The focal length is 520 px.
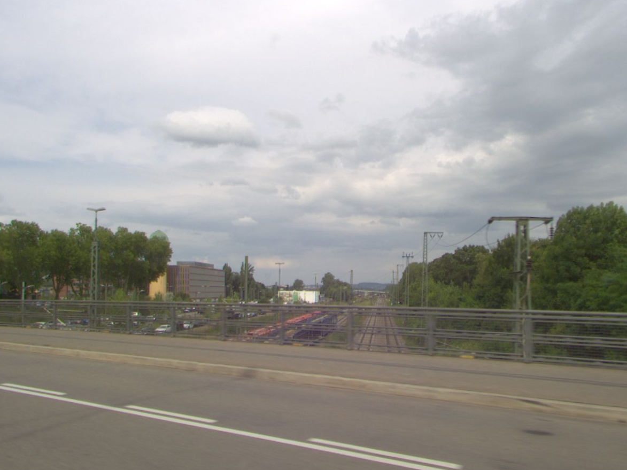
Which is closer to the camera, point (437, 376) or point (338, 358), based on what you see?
point (437, 376)

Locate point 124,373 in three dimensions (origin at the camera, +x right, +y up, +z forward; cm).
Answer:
(-364, -257, 1004)

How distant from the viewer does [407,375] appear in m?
9.16

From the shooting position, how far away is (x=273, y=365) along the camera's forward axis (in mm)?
10278

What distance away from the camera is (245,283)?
7431cm

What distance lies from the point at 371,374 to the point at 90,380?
4968 mm

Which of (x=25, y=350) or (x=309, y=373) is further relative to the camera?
(x=25, y=350)

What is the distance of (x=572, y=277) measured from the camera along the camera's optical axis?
53.3 metres

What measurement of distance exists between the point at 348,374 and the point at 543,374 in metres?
3.55

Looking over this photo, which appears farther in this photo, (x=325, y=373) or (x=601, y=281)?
(x=601, y=281)

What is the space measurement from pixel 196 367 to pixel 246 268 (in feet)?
212

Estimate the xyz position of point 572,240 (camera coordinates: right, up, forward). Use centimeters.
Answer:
(2719, -60, 5479)

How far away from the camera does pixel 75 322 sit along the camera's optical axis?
1834 centimetres

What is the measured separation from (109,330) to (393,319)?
10152 millimetres

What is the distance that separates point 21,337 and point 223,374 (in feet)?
29.4

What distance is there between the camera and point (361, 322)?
1238cm

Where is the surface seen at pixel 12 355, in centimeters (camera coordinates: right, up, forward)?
(-718, -278, 1244)

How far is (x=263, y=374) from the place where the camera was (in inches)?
372

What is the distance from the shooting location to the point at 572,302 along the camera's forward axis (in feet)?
158

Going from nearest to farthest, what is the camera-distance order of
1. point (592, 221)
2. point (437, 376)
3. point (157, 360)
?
point (437, 376), point (157, 360), point (592, 221)

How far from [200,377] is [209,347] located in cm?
341

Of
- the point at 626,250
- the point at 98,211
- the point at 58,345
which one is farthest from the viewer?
the point at 626,250

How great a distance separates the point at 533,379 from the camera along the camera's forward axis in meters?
8.76
